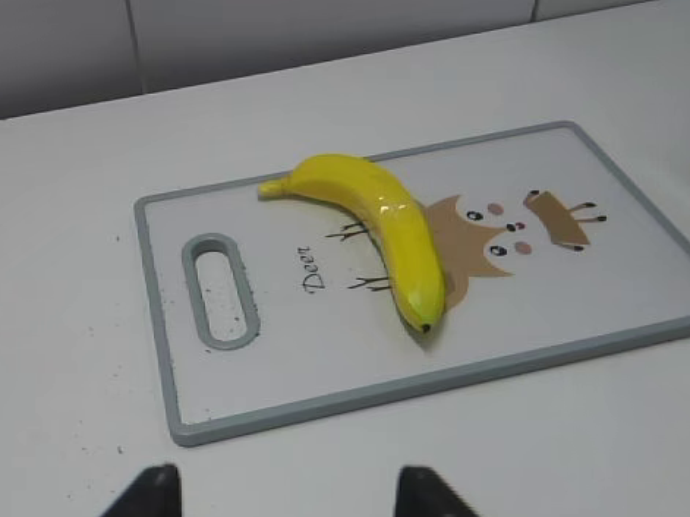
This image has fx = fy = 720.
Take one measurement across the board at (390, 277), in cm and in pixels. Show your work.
True size ≈ 35.8 cm
Edges: (152, 325), (671, 221)
Apparent size = √((671 − 152)² + (325 − 221)²) = 529 px
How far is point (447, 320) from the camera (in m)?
0.447
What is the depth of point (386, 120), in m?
0.603
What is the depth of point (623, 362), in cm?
42.9
